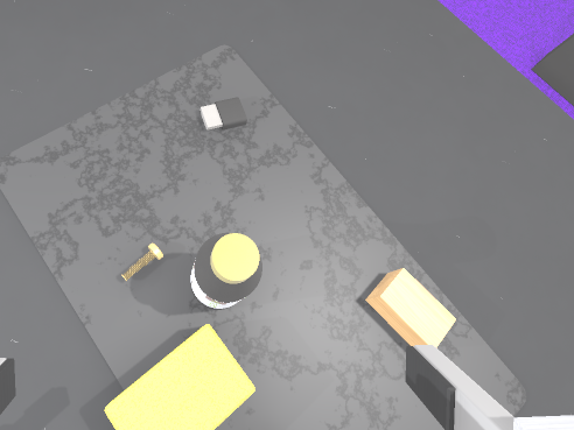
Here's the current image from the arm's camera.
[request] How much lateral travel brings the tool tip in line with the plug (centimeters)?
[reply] Right: 1.1cm.
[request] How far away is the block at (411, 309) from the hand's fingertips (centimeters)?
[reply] 28.2cm.
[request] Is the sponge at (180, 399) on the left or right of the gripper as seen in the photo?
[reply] Left.
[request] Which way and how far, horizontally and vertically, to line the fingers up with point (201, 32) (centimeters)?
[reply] Left: 1.4cm / up: 19.0cm.
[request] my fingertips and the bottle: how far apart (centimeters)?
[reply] 14.2cm.
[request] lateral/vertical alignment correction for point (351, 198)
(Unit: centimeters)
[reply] Right: 13.6cm / up: 1.0cm.
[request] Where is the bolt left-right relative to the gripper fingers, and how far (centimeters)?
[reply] Left: 5.9cm.
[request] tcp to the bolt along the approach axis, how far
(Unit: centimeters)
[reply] 23.2cm.
